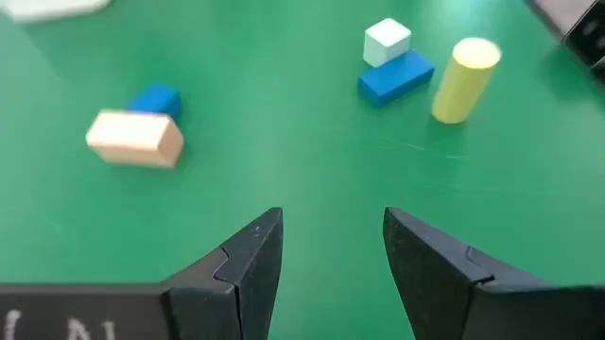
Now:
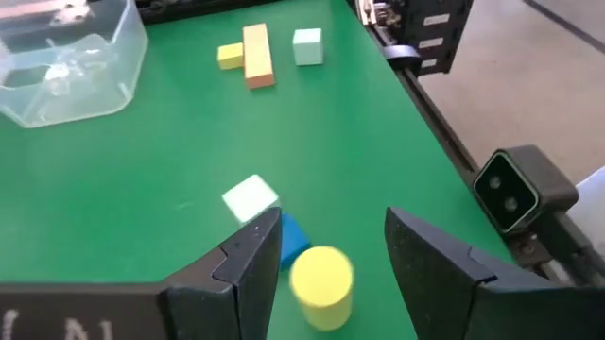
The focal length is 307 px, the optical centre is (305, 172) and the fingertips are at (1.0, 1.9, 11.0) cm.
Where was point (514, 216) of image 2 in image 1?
[602, 51]
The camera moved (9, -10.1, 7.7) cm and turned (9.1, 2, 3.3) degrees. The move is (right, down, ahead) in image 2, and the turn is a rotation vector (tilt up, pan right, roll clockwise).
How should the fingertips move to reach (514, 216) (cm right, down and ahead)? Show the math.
Same point in image 1: (602, 51)
Lens distortion: small
Without the rotation = (602, 51) rotated by (-9.1, -2, -3.3) degrees = (562, 92)
Parallax in y = 92 - 216 = -124 px
Pixels from centre = 92 - 172 = -80 px
Depth = (focal length * move down - pixels from centre * move ahead) / parallax = (307 * (-10.1) - (-80) * 7.7) / (-124) = (-3100.7 - (-616)) / (-124) = -2484.7 / (-124) = 20.0 cm
Right of the camera ≈ 13.8 cm
Down from the camera ≈ 2.9 cm
From the fingertips = (right, down, depth) - fingertips = (13.8, 2.9, 20.0) - (1.0, 1.9, 11.0) = (12.8, 1.0, 9.0) cm
Is that point where the fingertips would close? no
